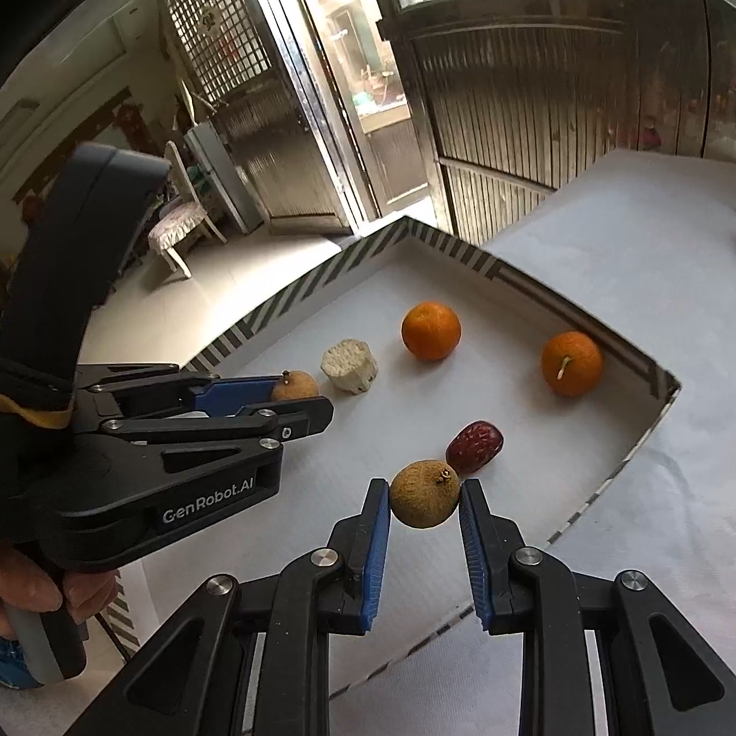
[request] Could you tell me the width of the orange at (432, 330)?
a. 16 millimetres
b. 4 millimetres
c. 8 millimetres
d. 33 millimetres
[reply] d.
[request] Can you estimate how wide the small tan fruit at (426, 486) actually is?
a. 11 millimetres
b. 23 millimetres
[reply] b.
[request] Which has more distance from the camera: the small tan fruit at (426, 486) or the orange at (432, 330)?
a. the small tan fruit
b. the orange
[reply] b.
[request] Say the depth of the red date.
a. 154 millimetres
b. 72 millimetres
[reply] a.
